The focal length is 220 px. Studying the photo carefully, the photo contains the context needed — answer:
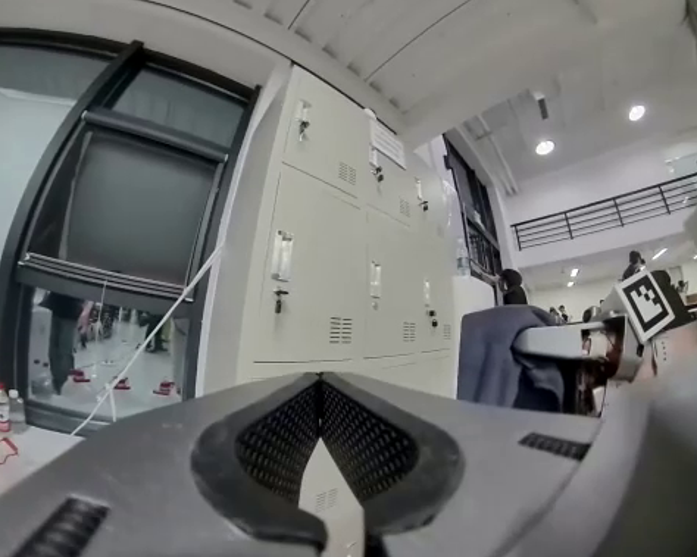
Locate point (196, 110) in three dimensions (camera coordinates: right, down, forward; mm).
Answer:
(-995, -1124, 1031)

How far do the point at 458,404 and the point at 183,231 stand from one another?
127.6 cm

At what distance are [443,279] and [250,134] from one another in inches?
49.01

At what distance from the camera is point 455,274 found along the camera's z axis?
3.486ft

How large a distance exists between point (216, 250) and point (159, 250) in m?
0.471

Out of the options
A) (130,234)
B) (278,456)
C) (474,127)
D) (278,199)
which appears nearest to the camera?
(278,456)

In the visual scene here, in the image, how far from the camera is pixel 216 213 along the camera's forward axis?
0.967 m

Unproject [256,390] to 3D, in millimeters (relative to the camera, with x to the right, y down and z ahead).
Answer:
(-38, 49, 85)

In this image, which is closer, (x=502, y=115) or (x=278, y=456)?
(x=278, y=456)

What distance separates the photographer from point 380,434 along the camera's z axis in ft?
0.230

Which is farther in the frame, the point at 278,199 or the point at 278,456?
the point at 278,199

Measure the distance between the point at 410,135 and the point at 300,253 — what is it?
75.26 inches

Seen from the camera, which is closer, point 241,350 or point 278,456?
point 278,456

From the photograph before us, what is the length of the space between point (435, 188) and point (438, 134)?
1.097 meters

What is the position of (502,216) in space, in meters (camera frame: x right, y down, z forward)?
(4.106, -1.541, 5.265)

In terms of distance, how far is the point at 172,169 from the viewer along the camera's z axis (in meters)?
0.902

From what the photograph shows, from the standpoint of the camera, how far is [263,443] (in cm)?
6.4

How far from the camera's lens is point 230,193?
3.220ft

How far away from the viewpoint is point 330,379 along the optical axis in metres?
0.105

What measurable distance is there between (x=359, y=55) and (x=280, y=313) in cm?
193.7

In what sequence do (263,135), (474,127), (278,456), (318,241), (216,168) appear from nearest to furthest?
(278,456) < (318,241) < (263,135) < (216,168) < (474,127)

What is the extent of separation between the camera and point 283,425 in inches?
2.96

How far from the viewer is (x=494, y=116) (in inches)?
140.97
